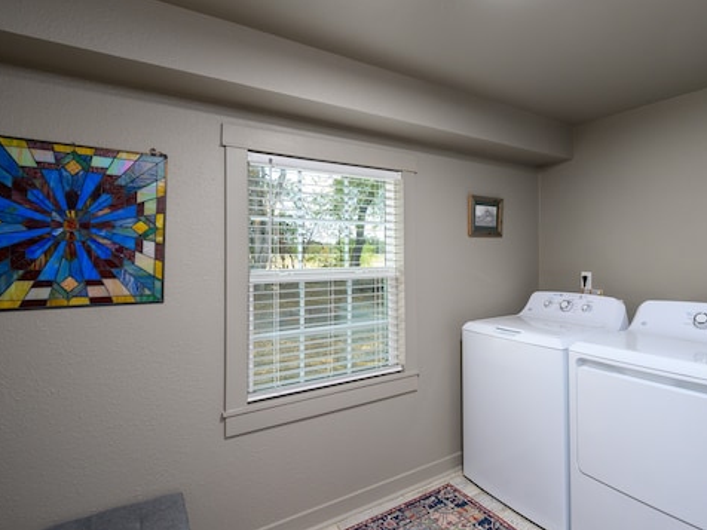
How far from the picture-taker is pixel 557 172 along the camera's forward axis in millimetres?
2879

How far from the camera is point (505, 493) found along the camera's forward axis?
7.17ft

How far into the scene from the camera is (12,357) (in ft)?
5.15

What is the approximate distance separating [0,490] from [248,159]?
1585 mm

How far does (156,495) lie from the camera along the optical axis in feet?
5.85

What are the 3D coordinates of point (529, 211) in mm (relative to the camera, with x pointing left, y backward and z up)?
(-1440, -2983, 437)

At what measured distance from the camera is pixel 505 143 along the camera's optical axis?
2398 millimetres

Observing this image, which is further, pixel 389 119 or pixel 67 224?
pixel 389 119

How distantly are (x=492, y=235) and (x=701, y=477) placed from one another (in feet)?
5.75

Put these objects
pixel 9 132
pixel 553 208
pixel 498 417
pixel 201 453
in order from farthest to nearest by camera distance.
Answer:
pixel 553 208 > pixel 498 417 > pixel 201 453 > pixel 9 132

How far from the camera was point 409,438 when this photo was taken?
2.41 meters

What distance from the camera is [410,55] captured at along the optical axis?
1.83 m

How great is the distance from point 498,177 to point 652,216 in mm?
1035

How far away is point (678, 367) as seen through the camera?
1410 millimetres

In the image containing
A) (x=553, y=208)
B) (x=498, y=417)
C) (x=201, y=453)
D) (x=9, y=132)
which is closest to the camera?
(x=9, y=132)

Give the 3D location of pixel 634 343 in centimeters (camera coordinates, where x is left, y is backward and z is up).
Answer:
(-133, -170, -37)

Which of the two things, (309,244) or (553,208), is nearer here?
(309,244)

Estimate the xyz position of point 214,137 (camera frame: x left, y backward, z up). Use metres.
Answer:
(0.64, -1.87, 0.60)

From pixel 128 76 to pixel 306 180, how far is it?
86 centimetres

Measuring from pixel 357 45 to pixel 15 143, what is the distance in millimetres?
1395

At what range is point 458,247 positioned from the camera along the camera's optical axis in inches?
102

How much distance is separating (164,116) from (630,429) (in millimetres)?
2457

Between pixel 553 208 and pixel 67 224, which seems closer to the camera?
pixel 67 224
